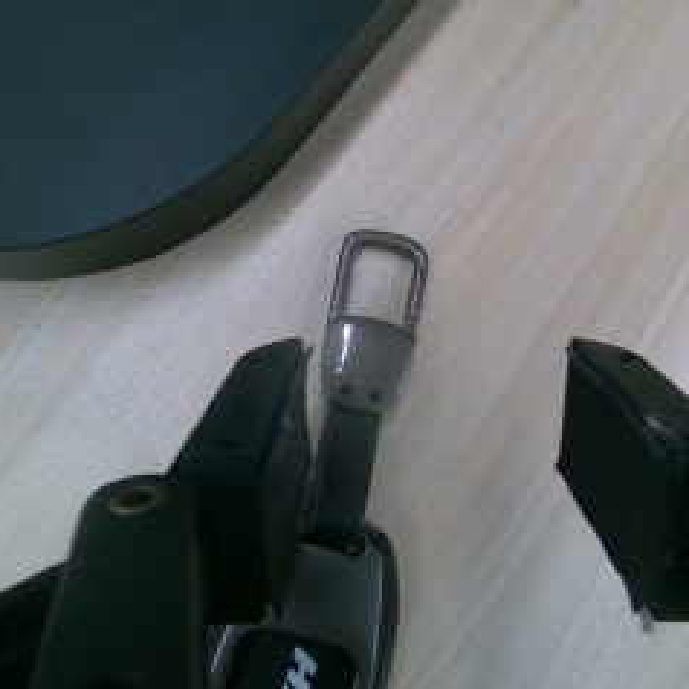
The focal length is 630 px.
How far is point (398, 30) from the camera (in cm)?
15.7
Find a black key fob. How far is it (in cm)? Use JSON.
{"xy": [319, 649], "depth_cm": 12.6}
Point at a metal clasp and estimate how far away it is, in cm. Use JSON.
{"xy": [369, 345], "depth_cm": 14.2}
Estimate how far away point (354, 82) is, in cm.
15.5
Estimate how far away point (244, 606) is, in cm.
7.0
